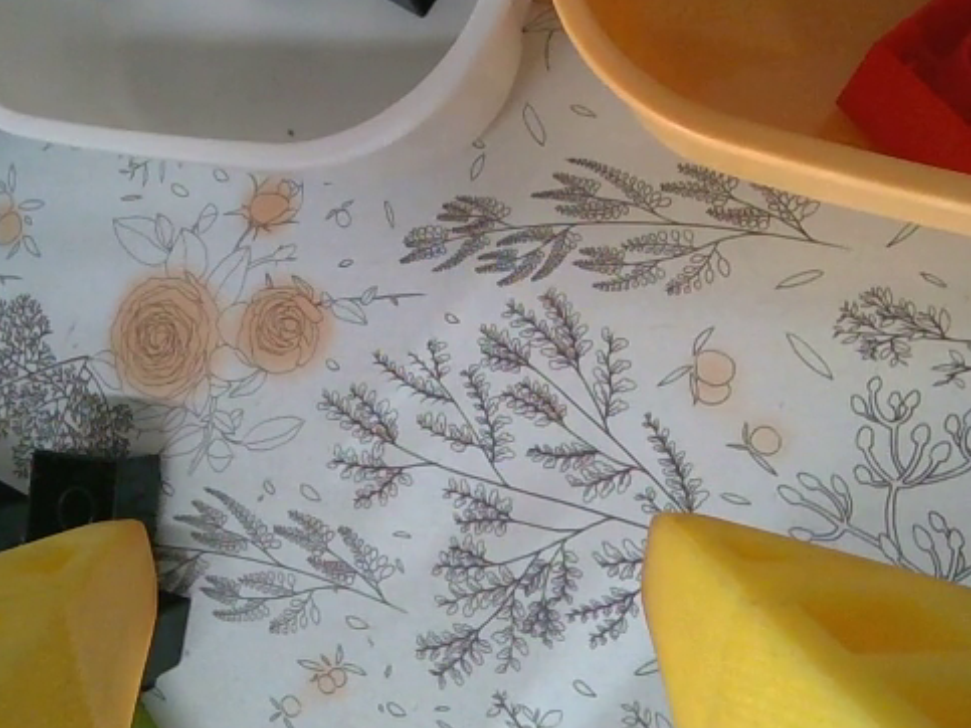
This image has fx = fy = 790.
Input: Which way should the camera turn, right or left, for the white tray at 91,19 to still be visible after whatever is at the centre of the current view has left the frame?
Output: left
Input: Which image direction, left or right, takes a centred tool toward the white tray at 91,19?
Output: left
